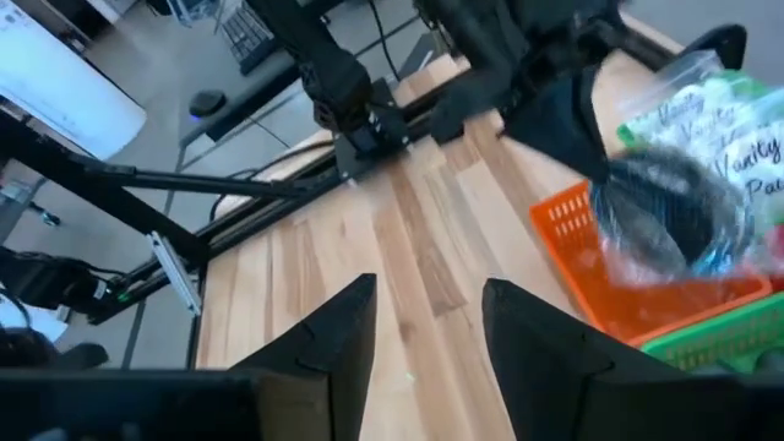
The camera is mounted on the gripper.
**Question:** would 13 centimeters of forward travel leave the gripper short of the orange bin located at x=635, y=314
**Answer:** Yes

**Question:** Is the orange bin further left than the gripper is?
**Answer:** No

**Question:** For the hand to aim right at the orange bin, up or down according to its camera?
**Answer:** Down

